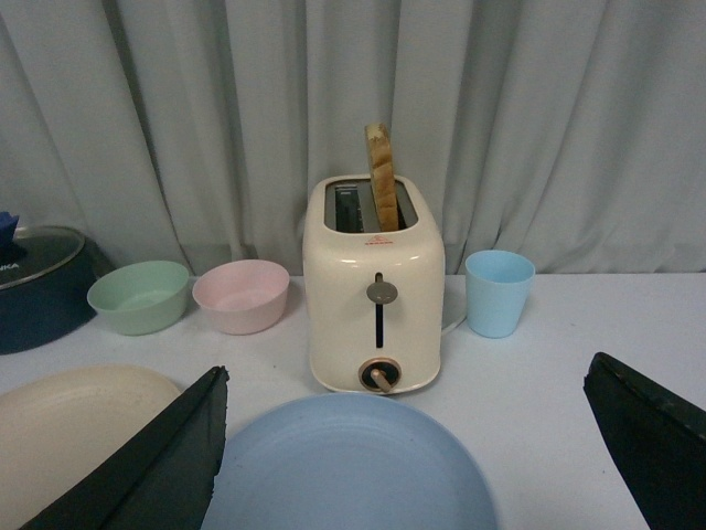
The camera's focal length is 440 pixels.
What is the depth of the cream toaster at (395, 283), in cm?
38.3
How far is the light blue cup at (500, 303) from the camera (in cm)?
51.2
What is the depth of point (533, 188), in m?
0.529
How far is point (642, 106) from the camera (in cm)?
48.2
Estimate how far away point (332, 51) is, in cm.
45.4
